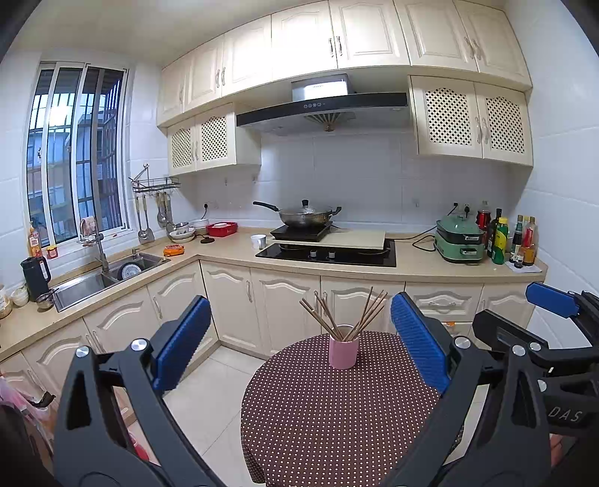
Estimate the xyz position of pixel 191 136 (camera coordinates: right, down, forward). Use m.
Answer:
(-0.812, -0.704, 1.465)

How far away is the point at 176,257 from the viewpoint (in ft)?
4.117

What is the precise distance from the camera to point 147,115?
52.55 inches

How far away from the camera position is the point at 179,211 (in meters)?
1.784

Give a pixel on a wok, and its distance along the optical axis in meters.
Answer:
(306, 215), 1.236 meters

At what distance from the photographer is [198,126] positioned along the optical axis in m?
1.417

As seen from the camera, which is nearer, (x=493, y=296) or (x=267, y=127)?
(x=493, y=296)

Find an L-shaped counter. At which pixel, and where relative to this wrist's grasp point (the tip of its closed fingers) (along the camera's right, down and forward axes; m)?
(231,251), offset (-0.419, 0.084, 1.225)

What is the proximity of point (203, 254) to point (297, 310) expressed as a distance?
2.157 feet

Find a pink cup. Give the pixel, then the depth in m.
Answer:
(344, 353), 0.527 m

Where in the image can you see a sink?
[93, 279]

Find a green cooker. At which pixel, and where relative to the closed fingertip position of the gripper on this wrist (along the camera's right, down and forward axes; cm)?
(460, 242), offset (74.3, 1.5, 76.3)

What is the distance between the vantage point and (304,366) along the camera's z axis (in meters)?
0.565

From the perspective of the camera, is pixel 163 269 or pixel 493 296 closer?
pixel 493 296

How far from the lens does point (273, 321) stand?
4.103 feet

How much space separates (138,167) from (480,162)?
234.4cm

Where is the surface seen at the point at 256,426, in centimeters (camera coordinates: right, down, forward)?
(-9.8, 42.9, 36.7)

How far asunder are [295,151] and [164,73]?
1.314 metres

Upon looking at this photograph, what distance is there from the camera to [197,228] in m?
1.753

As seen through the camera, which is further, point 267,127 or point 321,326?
point 267,127

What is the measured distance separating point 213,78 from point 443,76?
1334 mm

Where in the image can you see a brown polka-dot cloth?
(330,420)

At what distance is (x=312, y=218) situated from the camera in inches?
48.83
